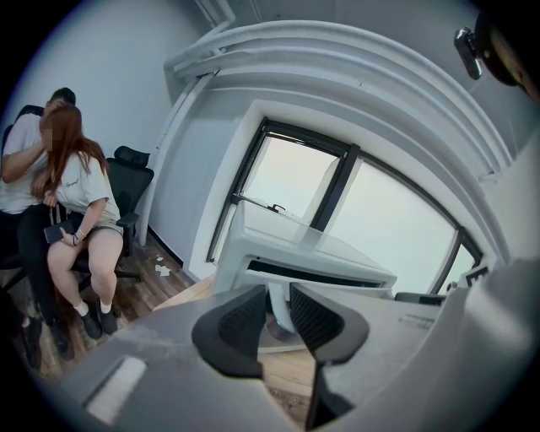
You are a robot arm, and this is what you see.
Relative to the camera, the spot at pixel x=214, y=223 sits at a depth of 123 centimeters.
Measured from the camera, the spot at pixel x=333, y=193 is 96 centimeters away.
The range from the camera to the spot at pixel x=161, y=285 is 83 centimeters.
